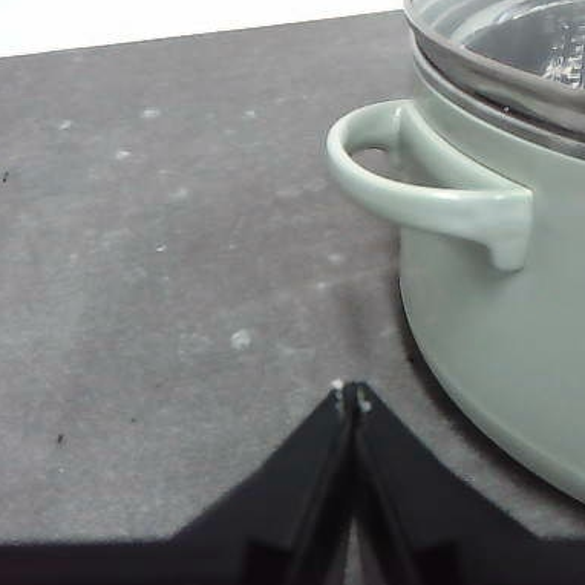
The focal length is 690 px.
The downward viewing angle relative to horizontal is 37 deg.
